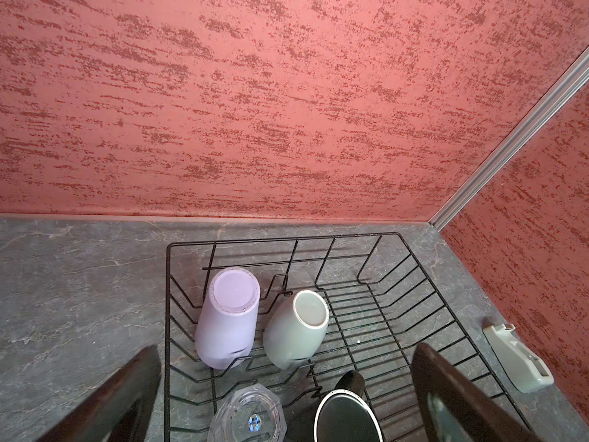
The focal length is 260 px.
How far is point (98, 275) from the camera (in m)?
0.412
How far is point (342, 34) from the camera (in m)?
0.387
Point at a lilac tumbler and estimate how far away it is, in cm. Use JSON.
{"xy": [228, 316], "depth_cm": 27.8}
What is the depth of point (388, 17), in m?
0.388
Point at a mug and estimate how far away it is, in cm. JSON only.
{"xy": [296, 327], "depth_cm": 32.6}
